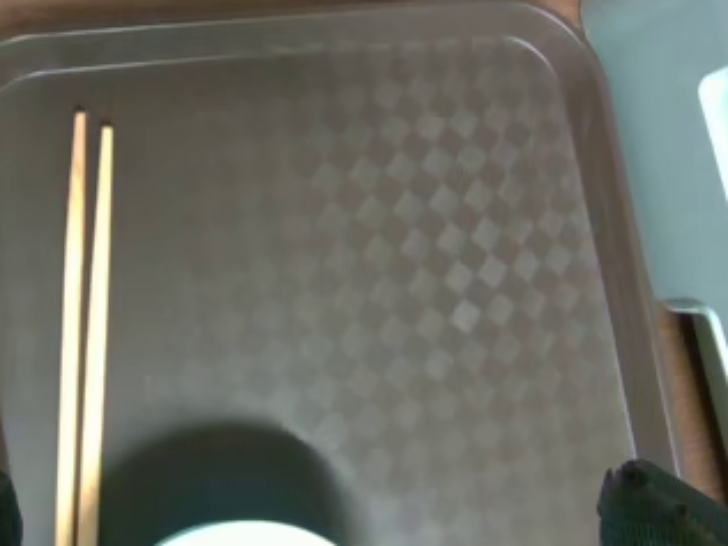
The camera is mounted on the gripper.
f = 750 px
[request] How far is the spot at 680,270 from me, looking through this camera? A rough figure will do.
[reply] Close to 0.36 metres.
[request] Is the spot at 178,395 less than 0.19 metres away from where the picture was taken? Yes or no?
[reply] no
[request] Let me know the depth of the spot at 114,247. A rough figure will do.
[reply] Around 0.29 metres.
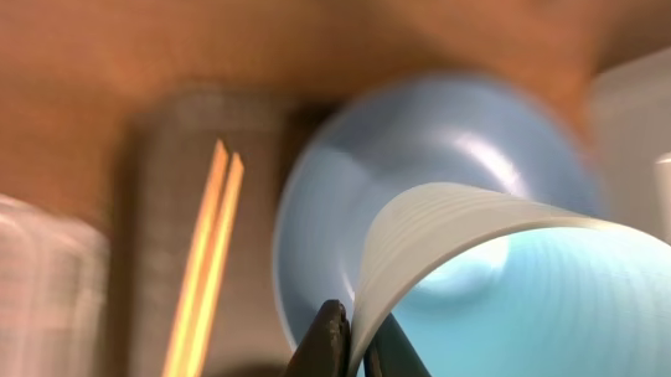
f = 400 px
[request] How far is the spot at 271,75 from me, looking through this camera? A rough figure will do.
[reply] Close to 0.28 metres.
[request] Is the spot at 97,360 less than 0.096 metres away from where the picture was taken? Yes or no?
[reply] no
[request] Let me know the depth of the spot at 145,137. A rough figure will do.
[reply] Around 0.26 metres.
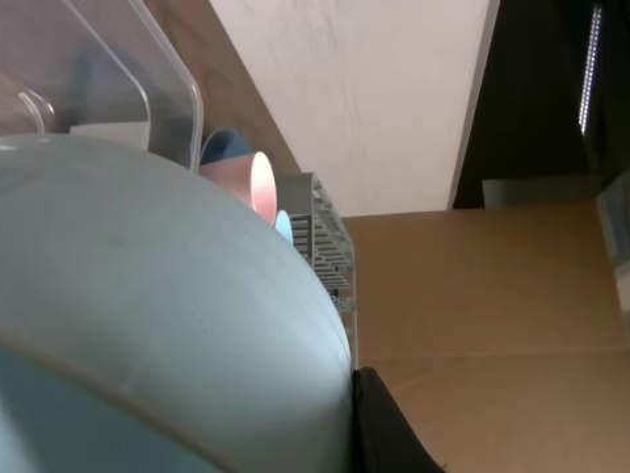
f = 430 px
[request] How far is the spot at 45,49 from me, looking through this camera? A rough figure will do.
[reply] Close to 0.25 metres.
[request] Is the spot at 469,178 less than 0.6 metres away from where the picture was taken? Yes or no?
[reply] no
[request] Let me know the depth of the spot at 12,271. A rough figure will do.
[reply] Around 0.06 metres.
